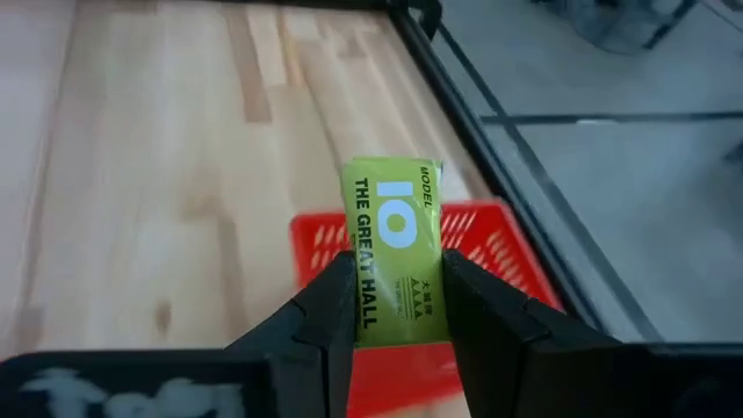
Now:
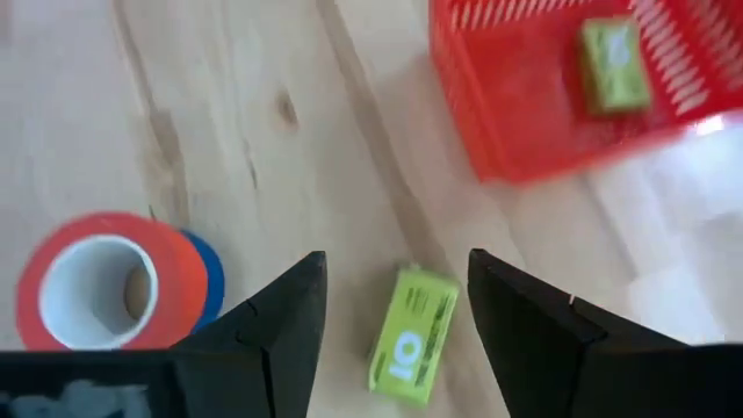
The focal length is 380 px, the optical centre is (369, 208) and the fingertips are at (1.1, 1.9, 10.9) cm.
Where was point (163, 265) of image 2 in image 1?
out of view
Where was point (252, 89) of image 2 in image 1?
[136, 297]
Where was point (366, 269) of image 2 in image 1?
out of view
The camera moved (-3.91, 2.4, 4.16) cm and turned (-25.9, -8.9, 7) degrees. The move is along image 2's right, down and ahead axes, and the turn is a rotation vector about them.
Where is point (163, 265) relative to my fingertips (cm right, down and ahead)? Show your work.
In image 1: out of view, so can't triangulate
Depth by eye ≈ 14.5 cm
Right of the camera = (x − centre x) × depth / focal length = (163 − 369) × 14.5 / 380 = -7.9 cm
Down from the camera = (y − centre y) × depth / focal length = (265 − 208) × 14.5 / 380 = 2.2 cm
From the fingertips = (right, down, depth) − fingertips = (-7.9, 2.2, 14.5) − (1.1, 1.9, 10.9) = (-9.0, 0.3, 3.6) cm
Between the fingers? no
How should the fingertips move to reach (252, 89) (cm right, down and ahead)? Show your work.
In image 1: (136, 297)
Lens distortion: small
With the camera's turn undone = (136, 297) rotated by (25.9, 8.9, -7) degrees = (215, 144)
Shift in y = 144 − 89 = 55 px
Pixels from centre = 144 − 208 = -64 px
Depth = (focal length × move down − pixels from centre × move ahead) / shift = (380 × 2.4 − (-64) × 4.16) / 55 = (912 − (-266.24)) / 55 = 1178.24 / 55 = 21.4 cm
Right of the camera = (x − centre x) × depth / focal length = (252 − 369) × 21.4 / 380 = -6.6 cm
Down from the camera = (y − centre y) × depth / focal length = (89 − 208) × 21.4 / 380 = -6.7 cm
From the fingertips = (right, down, depth) − fingertips = (-6.6, -6.7, 21.4) − (1.1, 1.9, 10.9) = (-7.7, -8.6, 10.5) cm
Between the fingers? no
